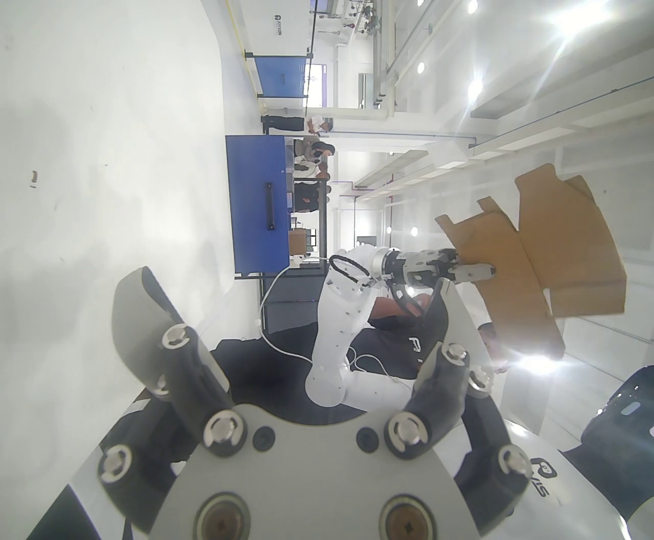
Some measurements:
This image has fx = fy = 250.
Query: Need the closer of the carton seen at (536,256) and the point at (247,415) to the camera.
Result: the point at (247,415)
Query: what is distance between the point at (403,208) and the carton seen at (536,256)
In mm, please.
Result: 7652 mm
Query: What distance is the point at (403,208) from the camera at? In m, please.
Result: 7.332 m
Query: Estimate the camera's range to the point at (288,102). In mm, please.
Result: 4774 mm
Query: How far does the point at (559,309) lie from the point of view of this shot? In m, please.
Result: 0.283 m
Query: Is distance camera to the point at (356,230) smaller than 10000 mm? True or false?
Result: true
